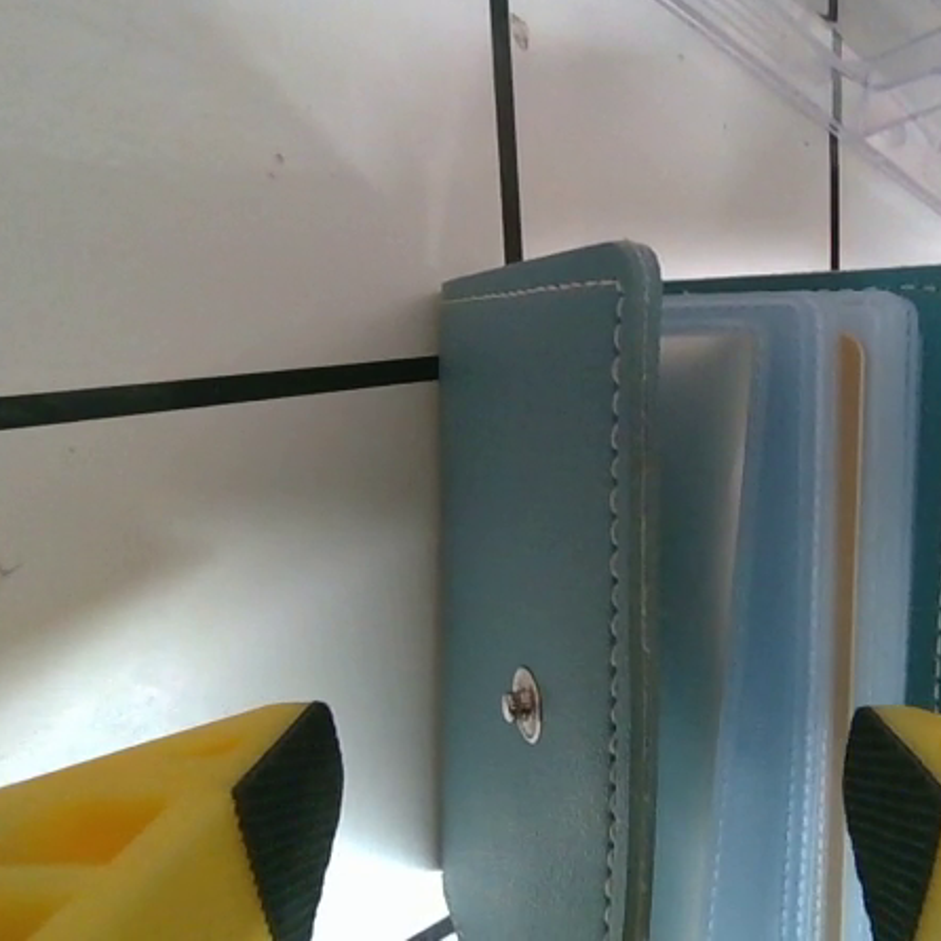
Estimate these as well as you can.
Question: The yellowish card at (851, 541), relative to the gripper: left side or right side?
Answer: right

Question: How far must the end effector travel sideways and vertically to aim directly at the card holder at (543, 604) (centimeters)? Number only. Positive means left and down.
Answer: (0.6, -0.5)

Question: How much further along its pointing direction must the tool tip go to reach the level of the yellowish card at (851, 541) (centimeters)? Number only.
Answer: 1.8

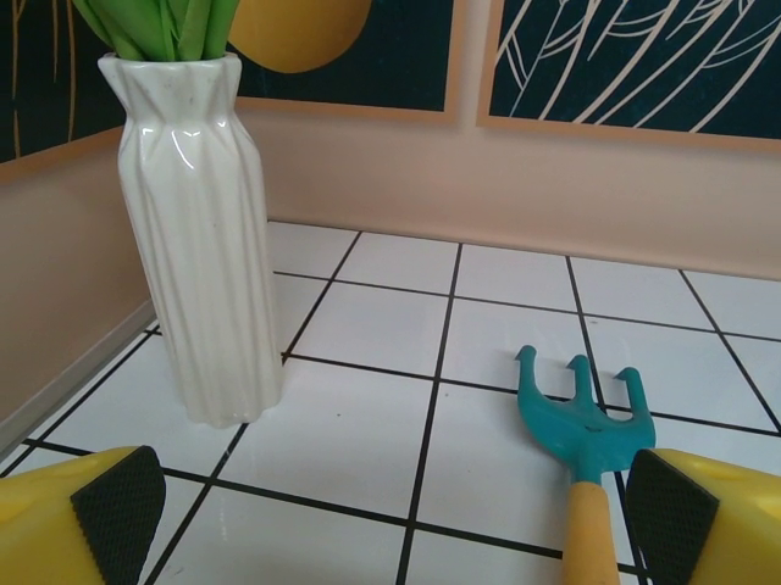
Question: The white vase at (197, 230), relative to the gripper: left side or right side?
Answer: left

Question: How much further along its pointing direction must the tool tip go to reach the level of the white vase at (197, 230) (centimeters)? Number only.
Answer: 12.2

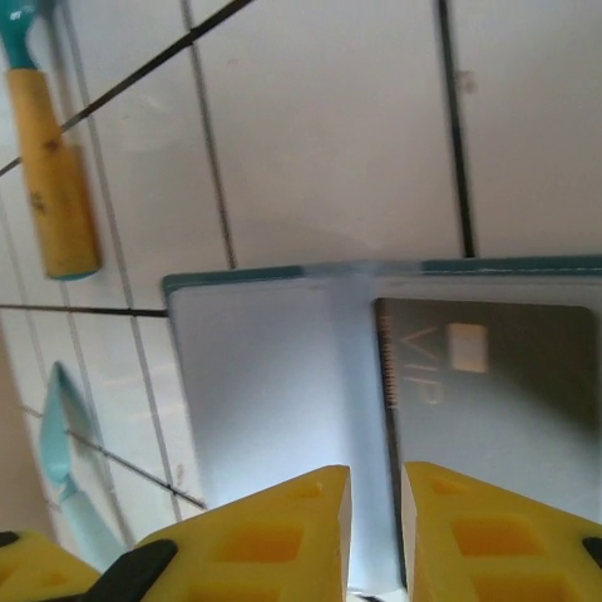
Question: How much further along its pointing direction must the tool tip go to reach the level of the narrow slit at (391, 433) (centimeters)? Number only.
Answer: 3.4

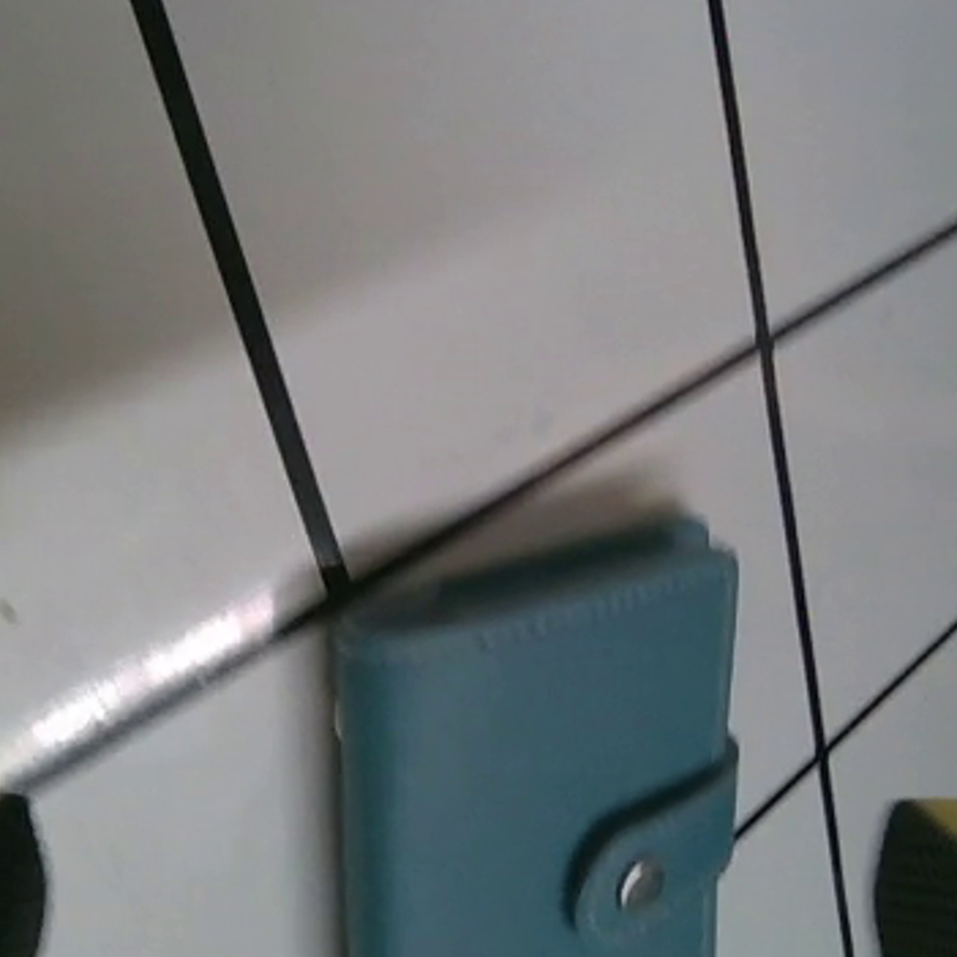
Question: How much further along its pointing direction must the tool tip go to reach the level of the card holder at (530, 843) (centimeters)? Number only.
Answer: 5.4

